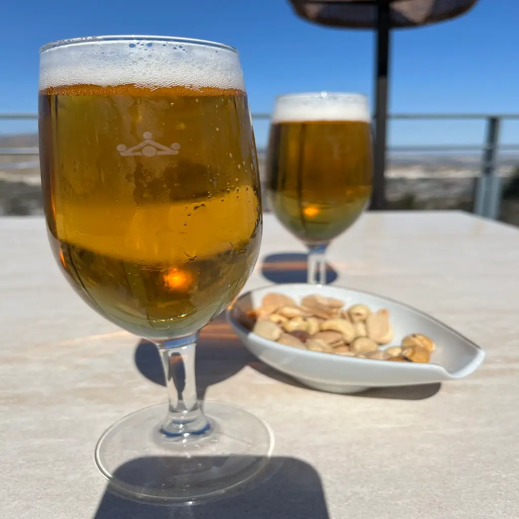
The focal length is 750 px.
the spot at (386, 318) depth	41.2 centimeters
farther from viewpoint the oval snack bowl vs the second beer glass in background at (319, 168)	The second beer glass in background
which nearer the spot at (490, 385) vs the spot at (150, 144)	The spot at (150, 144)
the spot at (184, 133) camera distance	30.7 centimeters
